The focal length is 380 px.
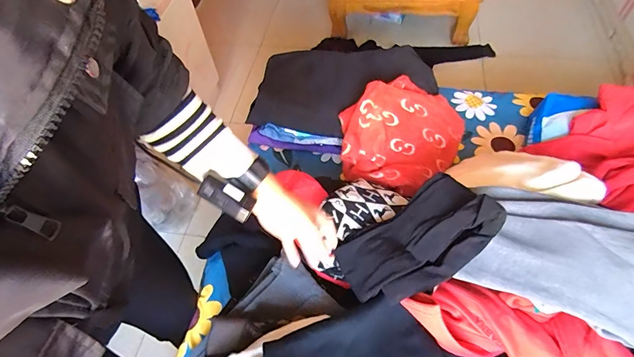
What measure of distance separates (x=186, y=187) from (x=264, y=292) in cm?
87.4

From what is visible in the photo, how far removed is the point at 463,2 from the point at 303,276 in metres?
1.674

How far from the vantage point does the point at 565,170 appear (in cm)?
72.0

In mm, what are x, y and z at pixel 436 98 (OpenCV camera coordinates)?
(311, -207, 985)

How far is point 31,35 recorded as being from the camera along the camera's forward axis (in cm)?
13.8

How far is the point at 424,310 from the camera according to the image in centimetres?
60.9

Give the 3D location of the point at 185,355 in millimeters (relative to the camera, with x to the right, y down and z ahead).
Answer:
(-270, 361, 774)

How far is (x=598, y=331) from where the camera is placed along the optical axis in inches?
22.53

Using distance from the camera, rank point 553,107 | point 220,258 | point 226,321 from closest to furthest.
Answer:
point 226,321
point 220,258
point 553,107

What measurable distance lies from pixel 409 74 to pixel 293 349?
2.451 ft

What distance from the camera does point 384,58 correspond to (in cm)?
106.8

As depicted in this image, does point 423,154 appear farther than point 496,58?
No

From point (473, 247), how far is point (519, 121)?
0.632 meters

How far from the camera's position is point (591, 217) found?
2.056 feet

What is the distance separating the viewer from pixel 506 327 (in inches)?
23.57

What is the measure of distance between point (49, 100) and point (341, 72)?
908 millimetres

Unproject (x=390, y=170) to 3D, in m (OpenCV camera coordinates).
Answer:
(0.173, -0.018, 0.894)

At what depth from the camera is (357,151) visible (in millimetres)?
906

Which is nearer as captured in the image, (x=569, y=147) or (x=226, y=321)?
(x=226, y=321)

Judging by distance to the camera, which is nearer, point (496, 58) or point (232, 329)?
point (232, 329)

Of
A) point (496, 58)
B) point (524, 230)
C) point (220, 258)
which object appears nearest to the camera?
point (524, 230)

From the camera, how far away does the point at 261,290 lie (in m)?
0.716

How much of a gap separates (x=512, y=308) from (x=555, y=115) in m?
0.590
